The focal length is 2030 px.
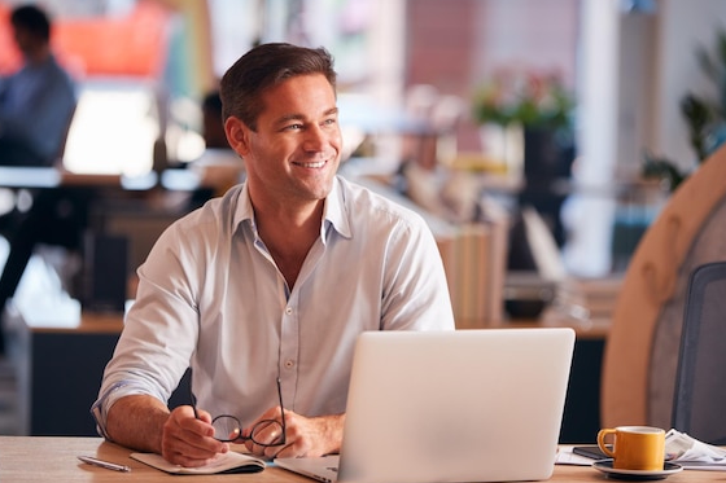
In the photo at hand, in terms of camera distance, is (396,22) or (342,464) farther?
(396,22)

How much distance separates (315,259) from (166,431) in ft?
2.55

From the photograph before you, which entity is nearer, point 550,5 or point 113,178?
point 113,178

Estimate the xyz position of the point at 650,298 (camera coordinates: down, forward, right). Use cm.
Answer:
(15, 532, 75)

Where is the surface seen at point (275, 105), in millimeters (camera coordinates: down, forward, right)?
(-245, 3658, -158)

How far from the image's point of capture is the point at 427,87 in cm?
1955

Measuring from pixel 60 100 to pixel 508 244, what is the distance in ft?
14.4

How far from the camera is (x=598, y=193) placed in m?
13.2

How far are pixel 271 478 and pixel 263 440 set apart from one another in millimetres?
234

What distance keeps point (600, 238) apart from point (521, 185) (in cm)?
502

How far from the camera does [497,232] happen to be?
6080mm

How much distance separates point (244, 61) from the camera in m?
3.69

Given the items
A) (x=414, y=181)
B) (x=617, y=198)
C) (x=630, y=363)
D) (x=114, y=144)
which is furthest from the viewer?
(x=114, y=144)

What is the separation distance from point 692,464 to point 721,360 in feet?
2.43

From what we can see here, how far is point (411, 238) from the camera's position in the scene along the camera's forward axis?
12.3 ft

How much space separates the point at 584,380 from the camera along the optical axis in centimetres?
621

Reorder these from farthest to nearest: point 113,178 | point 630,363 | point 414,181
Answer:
point 113,178 > point 414,181 > point 630,363

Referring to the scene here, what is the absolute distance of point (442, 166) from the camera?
14695 millimetres

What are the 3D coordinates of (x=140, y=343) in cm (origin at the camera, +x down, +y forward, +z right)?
(18, 359, -39)

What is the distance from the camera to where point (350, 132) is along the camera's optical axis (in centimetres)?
1620

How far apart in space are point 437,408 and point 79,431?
319cm

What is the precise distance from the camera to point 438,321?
3706 mm

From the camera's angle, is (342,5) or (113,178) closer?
(113,178)
